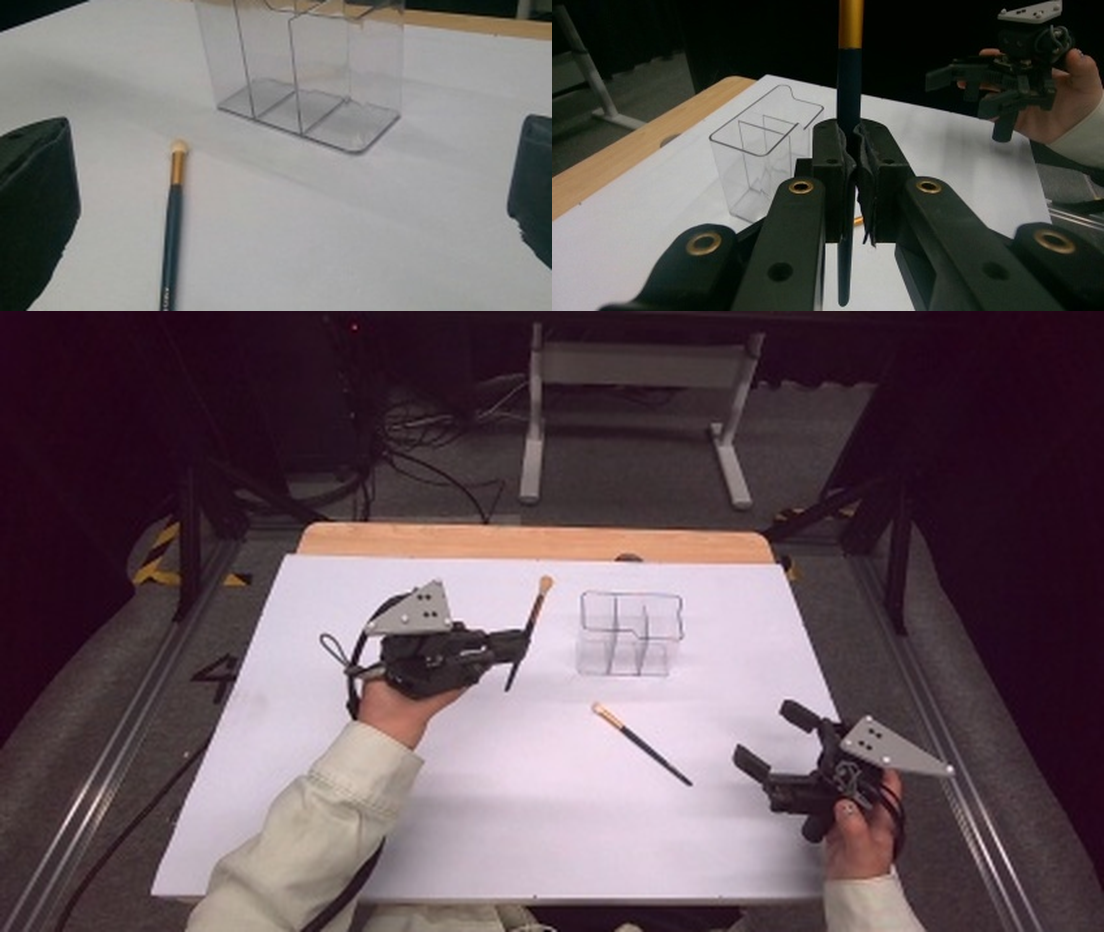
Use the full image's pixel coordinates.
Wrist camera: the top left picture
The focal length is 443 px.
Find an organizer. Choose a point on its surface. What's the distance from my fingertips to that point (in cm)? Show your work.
Where the fingertips would meet: at (286, 127), depth ≈ 11.2 cm
Organizer: at (309, 52), depth ≈ 25.1 cm
Ahead = object depth - fingertip depth = 25.1 - 11.2 = 13.9 cm
Right of the fingertips ≈ 2.4 cm
Down from the fingertips ≈ -3.5 cm
Distance = √(ahead² + right² + down²) = √(13.9² + 2.4² + (-3.5)²) = 14.5 cm
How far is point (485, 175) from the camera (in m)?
0.236
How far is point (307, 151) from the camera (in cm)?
27.8
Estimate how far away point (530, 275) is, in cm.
18.1
